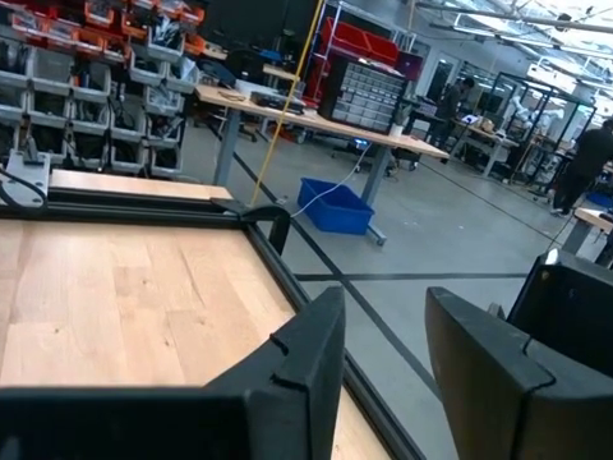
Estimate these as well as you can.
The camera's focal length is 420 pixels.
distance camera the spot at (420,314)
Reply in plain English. I'd estimate 7.5 feet.
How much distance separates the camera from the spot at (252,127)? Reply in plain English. 15.8 feet.
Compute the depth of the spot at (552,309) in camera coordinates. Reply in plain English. About 5.8 feet.
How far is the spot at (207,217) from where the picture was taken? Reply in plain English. Looks like 2.3 feet.
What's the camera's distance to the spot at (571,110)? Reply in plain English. The spot at (571,110) sits about 16.1 feet away.
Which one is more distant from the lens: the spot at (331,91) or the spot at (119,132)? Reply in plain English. It's the spot at (331,91).
